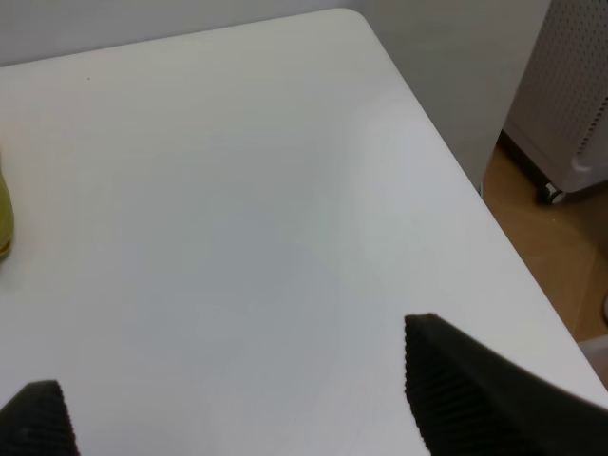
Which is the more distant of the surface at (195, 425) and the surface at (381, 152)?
The surface at (381, 152).
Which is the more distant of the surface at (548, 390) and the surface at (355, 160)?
The surface at (355, 160).
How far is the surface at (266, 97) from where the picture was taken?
About 50 centimetres.
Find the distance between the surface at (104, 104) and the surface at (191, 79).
About 8 centimetres.
